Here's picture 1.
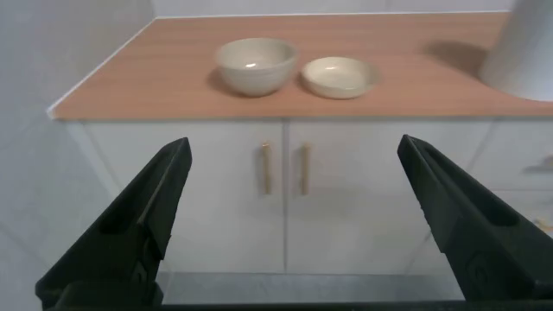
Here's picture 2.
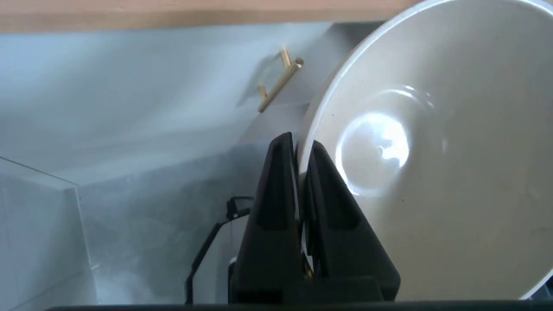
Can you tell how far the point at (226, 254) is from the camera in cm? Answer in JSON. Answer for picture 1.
{"estimate_cm": 87.7}
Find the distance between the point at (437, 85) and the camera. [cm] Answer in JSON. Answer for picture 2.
{"estimate_cm": 14.3}
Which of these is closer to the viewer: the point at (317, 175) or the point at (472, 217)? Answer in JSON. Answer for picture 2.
{"estimate": "point at (317, 175)"}
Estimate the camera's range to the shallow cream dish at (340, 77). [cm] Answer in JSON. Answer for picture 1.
{"estimate_cm": 57.1}
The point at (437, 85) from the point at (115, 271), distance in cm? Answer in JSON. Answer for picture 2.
{"estimate_cm": 90.4}
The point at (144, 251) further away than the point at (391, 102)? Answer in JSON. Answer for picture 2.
{"estimate": true}
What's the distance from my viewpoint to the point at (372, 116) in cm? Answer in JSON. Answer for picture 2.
{"estimate_cm": 15.0}
